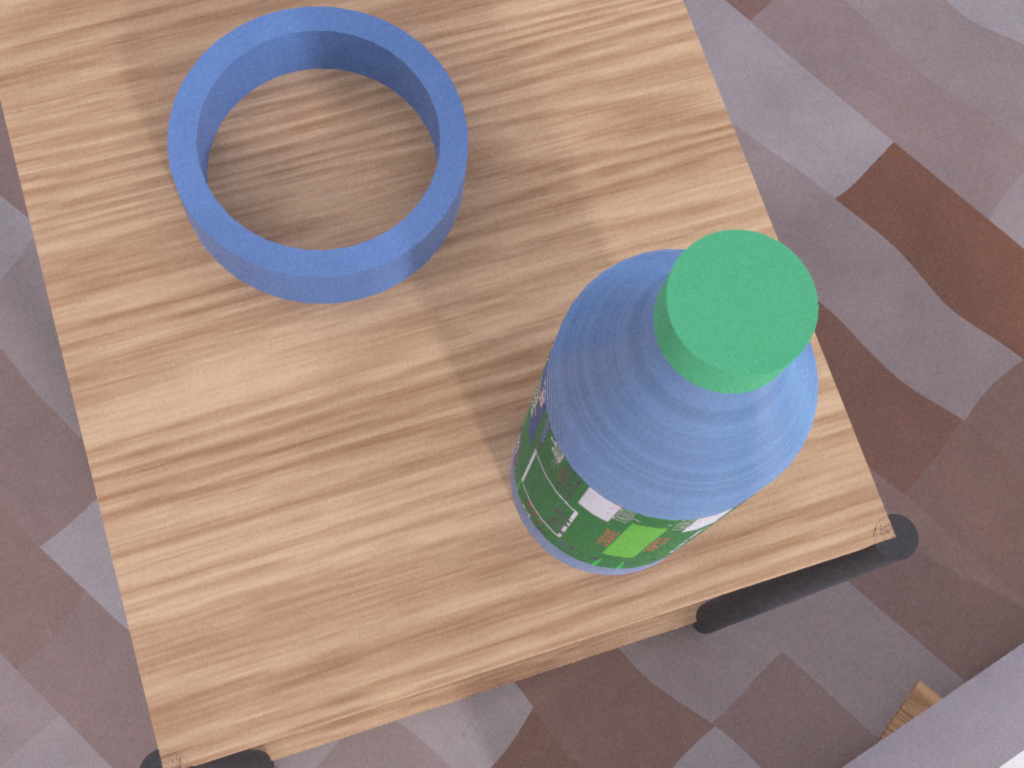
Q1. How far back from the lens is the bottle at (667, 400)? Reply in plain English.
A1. The bottle at (667, 400) appears at a camera distance of 26.7 centimetres.

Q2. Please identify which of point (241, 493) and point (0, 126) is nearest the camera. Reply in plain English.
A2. Weighing point (241, 493) against point (0, 126) for camera distance, the nearer is point (241, 493).

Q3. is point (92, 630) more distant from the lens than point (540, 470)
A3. Yes.

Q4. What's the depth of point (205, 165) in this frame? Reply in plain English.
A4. Along the camera's viewing axis, point (205, 165) is 41.8 centimetres out.

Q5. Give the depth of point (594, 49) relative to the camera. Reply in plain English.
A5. From where the picture was taken, point (594, 49) is about 44.8 centimetres away.

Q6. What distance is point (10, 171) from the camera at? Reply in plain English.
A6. The camera is separated from point (10, 171) by 69.6 centimetres.

